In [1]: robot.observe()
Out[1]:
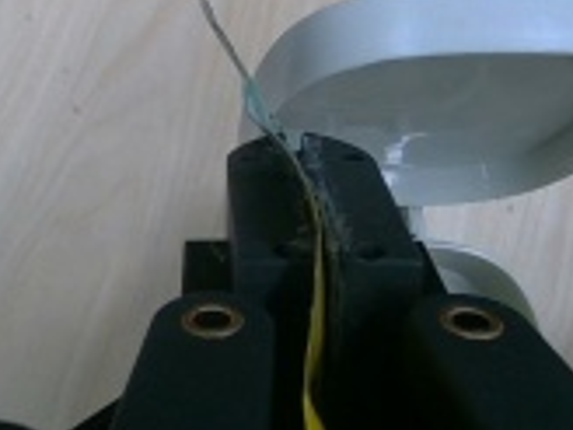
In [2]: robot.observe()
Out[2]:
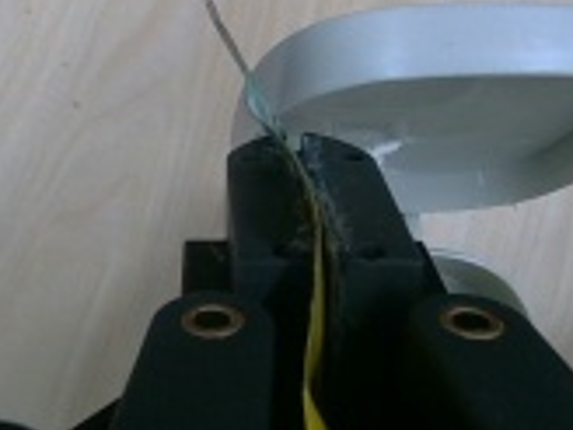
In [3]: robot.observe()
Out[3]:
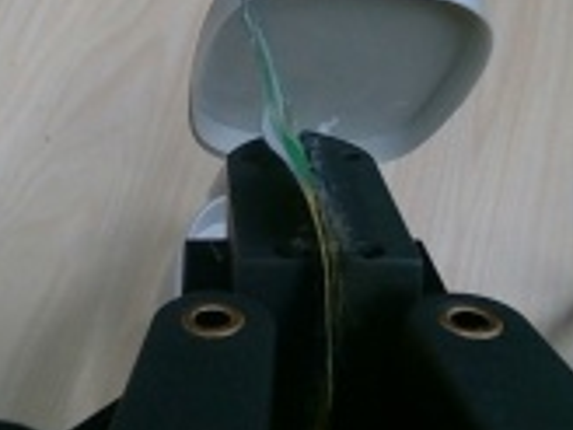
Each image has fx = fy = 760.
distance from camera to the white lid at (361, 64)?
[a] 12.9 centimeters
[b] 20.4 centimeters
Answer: [b] 20.4 centimeters
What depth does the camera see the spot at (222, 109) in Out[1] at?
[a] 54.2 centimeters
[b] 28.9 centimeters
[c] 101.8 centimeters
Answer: [b] 28.9 centimeters
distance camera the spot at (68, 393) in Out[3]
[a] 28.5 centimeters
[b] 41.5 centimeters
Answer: [a] 28.5 centimeters
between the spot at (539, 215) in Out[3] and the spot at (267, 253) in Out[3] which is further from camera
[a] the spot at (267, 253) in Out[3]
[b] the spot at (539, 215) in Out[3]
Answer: [b] the spot at (539, 215) in Out[3]
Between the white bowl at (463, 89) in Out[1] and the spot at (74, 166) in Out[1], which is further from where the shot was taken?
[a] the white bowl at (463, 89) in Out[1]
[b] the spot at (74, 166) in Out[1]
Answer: [b] the spot at (74, 166) in Out[1]
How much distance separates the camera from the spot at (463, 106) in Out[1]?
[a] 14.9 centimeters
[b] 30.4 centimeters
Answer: [a] 14.9 centimeters
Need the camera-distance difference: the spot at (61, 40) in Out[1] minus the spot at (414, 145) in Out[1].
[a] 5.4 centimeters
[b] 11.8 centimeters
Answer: [b] 11.8 centimeters
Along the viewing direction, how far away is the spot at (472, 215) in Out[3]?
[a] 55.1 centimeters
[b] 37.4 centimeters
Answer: [b] 37.4 centimeters
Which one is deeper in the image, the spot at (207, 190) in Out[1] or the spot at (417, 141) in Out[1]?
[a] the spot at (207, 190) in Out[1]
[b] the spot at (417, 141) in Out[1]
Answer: [a] the spot at (207, 190) in Out[1]
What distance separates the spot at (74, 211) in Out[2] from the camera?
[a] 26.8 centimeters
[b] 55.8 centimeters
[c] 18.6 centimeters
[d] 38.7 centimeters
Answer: [a] 26.8 centimeters
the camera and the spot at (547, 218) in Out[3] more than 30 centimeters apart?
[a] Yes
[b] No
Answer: [a] Yes
